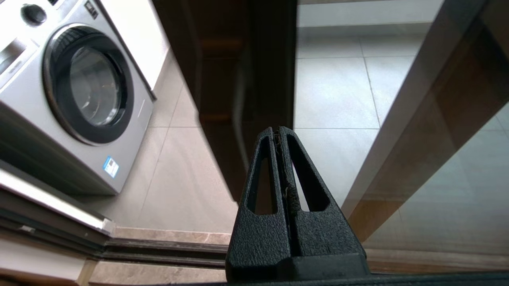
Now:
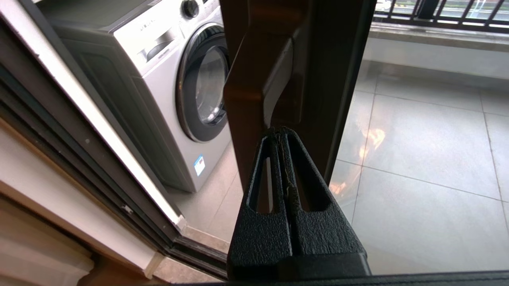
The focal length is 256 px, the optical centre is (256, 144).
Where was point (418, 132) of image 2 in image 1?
[313, 86]
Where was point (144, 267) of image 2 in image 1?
[76, 278]
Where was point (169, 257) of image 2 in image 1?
[102, 261]
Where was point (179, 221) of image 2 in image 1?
[105, 225]
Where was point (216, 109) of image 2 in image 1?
[113, 110]
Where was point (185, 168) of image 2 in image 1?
[94, 174]
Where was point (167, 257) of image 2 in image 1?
[100, 261]
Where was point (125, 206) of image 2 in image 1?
[23, 227]
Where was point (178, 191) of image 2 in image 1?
[100, 197]
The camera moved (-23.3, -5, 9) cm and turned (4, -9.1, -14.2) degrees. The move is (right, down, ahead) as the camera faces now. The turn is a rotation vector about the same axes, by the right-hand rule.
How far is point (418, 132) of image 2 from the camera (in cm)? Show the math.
Match in image 1: (313, 86)
Lens distortion: small
Without the rotation = (313, 86) rotated by (-4, 9.1, 14.2) degrees = (367, 123)
Parallax in x = 367 - 418 = -51 px
Pixels from centre = 367 - 256 = 111 px
Depth = (focal length * move right - pixels from centre * move ahead) / parallax = (256 * (-23.3) - 111 * 9) / (-51) = (-5964.8 - 999) / (-51) = -6963.8 / (-51) = 136.5 cm
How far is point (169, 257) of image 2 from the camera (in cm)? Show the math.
Match in image 1: (102, 261)
Lens distortion: small
Without the rotation = (102, 261) rotated by (-4, 9.1, 14.2) degrees = (125, 237)
Parallax in x = 125 - 169 = -44 px
Pixels from centre = 125 - 256 = -131 px
Depth = (focal length * move right - pixels from centre * move ahead) / parallax = (256 * (-23.3) - (-131) * 9) / (-44) = (-5964.8 - (-1179)) / (-44) = -4785.8 / (-44) = 108.8 cm
